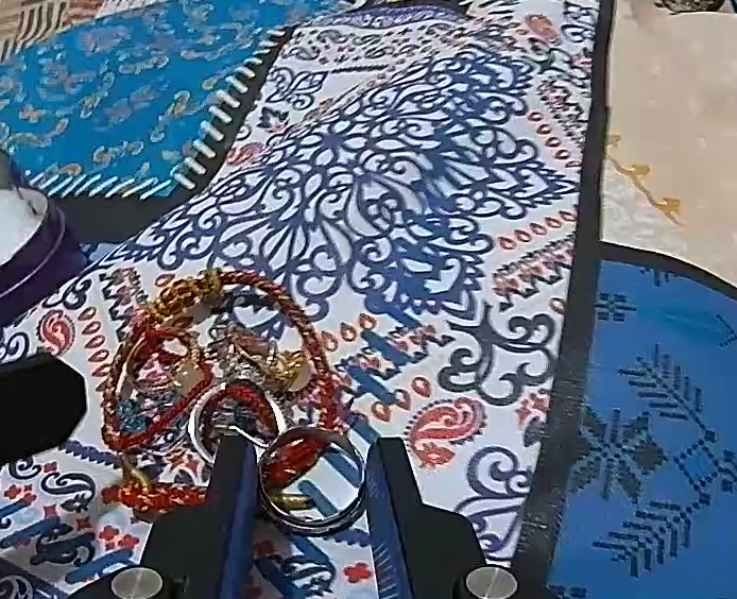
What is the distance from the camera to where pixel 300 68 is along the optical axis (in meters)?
0.303

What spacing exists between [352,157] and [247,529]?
0.122 metres

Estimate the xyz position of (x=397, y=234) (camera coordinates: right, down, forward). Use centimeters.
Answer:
(0.8, -1.7, 17.4)

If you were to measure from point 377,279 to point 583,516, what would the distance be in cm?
7.9

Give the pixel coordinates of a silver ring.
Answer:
(316, 498)

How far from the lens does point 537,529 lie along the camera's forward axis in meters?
0.110

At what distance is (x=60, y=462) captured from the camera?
0.449ft

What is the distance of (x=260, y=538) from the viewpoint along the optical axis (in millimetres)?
116

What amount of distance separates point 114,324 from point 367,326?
0.227 ft

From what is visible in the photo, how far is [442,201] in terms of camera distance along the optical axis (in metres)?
0.181

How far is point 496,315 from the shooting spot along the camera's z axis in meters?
0.150

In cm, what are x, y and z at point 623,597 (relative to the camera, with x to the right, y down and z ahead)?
(4.3, 4.9, 9.5)

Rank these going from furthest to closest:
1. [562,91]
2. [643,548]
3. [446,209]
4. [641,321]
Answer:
[562,91], [446,209], [641,321], [643,548]

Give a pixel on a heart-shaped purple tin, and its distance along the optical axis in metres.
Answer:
[55,246], 0.217 metres

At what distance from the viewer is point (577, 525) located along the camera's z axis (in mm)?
110

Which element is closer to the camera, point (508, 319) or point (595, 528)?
point (595, 528)

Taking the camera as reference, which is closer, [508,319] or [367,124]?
[508,319]

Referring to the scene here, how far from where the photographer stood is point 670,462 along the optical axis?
4.61 inches

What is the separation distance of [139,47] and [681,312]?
330mm
